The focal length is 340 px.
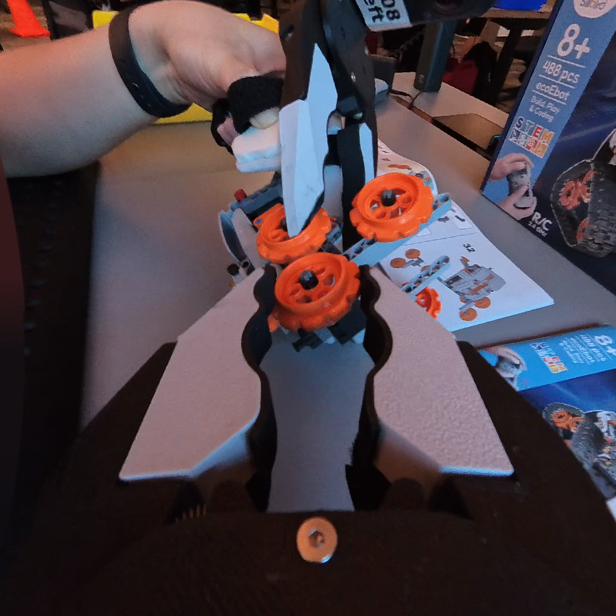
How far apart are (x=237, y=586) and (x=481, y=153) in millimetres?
593

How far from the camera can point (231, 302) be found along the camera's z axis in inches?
4.40

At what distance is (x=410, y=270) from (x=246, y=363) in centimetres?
24.6

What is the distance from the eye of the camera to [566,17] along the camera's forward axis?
0.890 feet

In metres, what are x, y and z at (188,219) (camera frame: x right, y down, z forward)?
(-0.119, -0.090, 0.348)

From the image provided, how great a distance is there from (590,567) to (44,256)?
341 millimetres

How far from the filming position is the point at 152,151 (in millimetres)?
447

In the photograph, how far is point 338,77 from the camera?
20.1 cm

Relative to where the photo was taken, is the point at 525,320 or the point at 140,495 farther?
the point at 525,320

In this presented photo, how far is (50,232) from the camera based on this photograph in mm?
293

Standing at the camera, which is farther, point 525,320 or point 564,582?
point 525,320

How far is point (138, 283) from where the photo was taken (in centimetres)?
28.5

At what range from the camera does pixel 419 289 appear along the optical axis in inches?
9.23

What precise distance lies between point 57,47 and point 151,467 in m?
0.34

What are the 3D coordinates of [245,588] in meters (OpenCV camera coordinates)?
(-0.008, 0.037, 0.047)

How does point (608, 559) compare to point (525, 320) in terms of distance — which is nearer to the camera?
point (608, 559)

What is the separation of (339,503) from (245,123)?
0.21 meters

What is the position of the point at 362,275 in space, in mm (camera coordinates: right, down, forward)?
(21, -13, 130)

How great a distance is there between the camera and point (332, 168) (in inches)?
9.18

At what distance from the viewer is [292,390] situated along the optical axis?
0.22 metres

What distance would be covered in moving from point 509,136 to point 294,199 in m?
0.32
